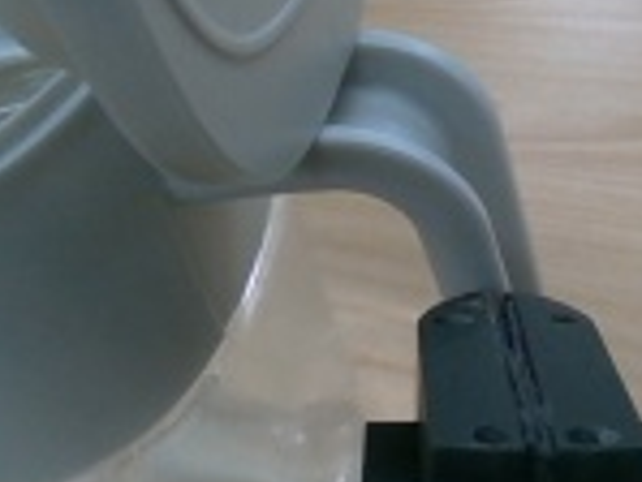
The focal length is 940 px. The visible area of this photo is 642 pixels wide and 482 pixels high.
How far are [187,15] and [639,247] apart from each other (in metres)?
0.153

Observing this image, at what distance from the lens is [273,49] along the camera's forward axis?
0.086 metres

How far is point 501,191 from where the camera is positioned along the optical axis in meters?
0.120

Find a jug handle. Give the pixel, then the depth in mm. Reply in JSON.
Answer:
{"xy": [441, 174], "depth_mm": 103}

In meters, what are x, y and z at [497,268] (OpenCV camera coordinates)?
(0.023, 0.004, 0.119)

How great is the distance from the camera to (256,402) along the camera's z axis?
0.197m

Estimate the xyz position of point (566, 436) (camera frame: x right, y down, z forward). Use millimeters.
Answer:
(21, 17, 78)

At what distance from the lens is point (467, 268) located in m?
0.116

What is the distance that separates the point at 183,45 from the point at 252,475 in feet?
0.410

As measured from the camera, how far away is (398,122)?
0.109 m

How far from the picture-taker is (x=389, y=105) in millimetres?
111

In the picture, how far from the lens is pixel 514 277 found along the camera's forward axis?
127 millimetres

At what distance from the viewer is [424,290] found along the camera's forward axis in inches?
8.27
